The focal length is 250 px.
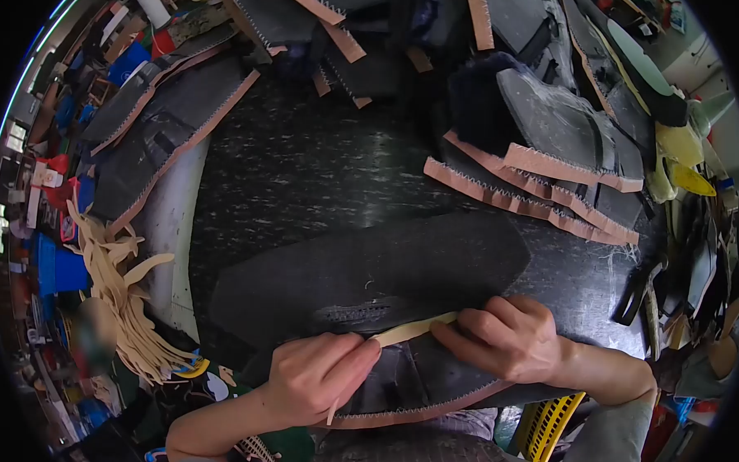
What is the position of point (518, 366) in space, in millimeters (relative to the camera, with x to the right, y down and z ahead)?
(117, 107, 154)

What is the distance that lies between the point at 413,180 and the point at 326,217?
0.093 meters

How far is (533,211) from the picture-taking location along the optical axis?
0.213 metres

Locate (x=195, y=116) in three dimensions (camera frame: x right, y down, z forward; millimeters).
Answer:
(-228, -150, 250)

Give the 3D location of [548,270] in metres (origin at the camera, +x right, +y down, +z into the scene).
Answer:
(0.195, 0.043, 0.225)

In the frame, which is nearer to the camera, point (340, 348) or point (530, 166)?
point (530, 166)

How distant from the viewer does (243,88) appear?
0.265 metres

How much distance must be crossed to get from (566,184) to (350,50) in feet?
0.769

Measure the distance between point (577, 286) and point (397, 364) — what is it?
228 millimetres

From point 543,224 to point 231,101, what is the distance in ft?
1.336

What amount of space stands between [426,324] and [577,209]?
19.2 centimetres

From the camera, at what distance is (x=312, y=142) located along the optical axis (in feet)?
0.841

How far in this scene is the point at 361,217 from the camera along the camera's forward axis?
243mm

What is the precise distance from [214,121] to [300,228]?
19.4 centimetres

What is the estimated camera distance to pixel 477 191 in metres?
0.234

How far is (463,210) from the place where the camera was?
0.239 meters

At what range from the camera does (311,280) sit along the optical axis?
9.15 inches

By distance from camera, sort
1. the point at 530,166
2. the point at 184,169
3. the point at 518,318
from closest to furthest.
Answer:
the point at 530,166 → the point at 518,318 → the point at 184,169

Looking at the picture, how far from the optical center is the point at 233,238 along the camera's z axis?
0.255 m

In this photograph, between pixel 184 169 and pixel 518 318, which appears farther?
pixel 184 169

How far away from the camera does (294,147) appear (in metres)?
0.257

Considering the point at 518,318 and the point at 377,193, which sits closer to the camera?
the point at 518,318

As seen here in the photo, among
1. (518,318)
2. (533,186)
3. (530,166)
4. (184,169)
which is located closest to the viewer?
(530,166)
